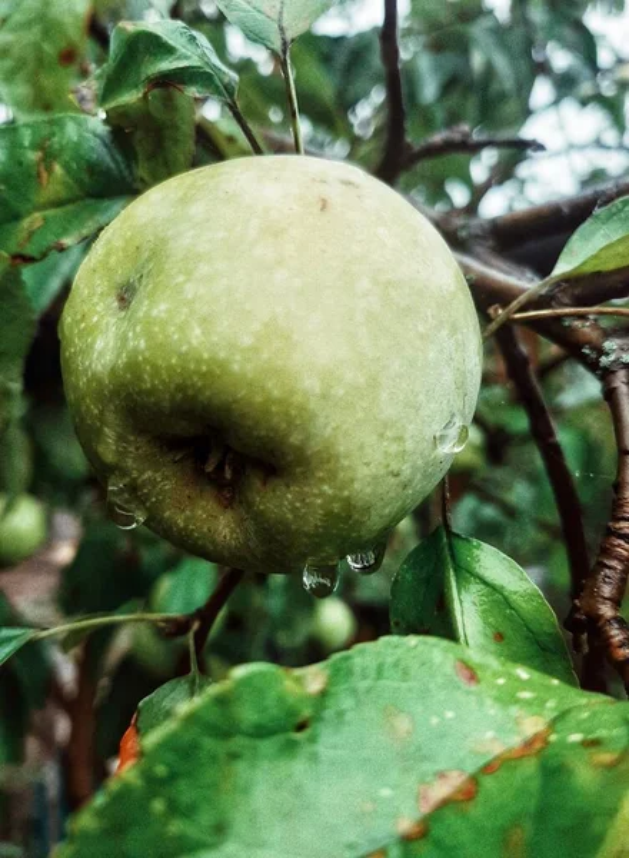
- camera depth of the green apple @ 269,362: 210 millimeters
- the thin twig @ 549,454 range from camera: 316 millimeters
- d(the green leaf @ 479,602, the green apple @ 269,362): 63 millimeters
